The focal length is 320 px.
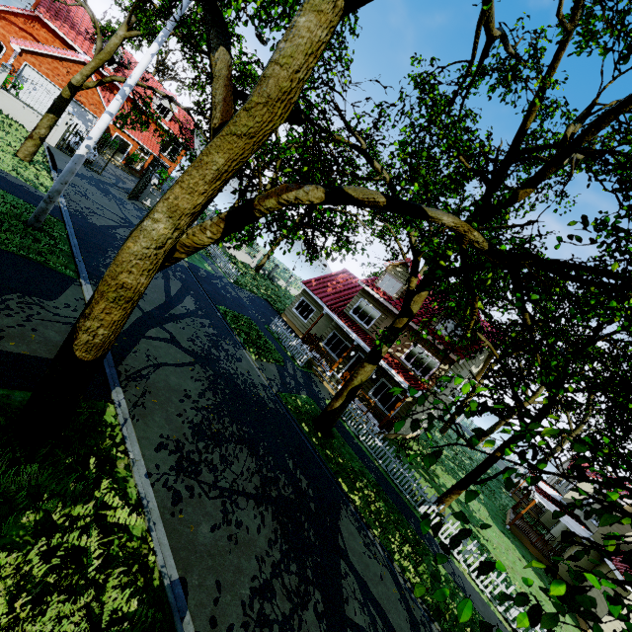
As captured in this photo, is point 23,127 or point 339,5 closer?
point 339,5

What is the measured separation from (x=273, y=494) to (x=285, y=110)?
845cm

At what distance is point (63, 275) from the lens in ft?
32.0

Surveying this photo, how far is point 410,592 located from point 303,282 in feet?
67.0

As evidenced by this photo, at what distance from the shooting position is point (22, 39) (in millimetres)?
26219

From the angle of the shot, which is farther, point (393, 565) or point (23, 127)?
point (23, 127)

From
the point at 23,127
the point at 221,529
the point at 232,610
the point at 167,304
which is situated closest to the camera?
the point at 232,610

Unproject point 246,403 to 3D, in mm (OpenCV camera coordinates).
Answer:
(-2458, 3085, 11156)

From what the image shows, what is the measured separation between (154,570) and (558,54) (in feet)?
52.0

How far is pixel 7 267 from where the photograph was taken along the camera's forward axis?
26.7 ft

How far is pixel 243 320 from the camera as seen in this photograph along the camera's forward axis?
724 inches

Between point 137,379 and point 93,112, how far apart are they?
30.4 metres

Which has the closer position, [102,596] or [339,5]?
[339,5]

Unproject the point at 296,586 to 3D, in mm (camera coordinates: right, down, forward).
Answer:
(-396, 5552, 6496)

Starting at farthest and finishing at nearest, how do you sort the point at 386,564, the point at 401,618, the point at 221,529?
1. the point at 386,564
2. the point at 401,618
3. the point at 221,529

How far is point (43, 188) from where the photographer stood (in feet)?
46.6

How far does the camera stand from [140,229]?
13.4 ft

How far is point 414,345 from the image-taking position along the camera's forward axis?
8883mm

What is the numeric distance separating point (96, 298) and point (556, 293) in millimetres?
17075

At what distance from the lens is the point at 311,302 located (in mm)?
25672

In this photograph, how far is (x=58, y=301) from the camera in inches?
336

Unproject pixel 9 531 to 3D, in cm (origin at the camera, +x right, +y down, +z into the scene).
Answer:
(-395, 278, 407)

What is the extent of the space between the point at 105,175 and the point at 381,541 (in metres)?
30.1
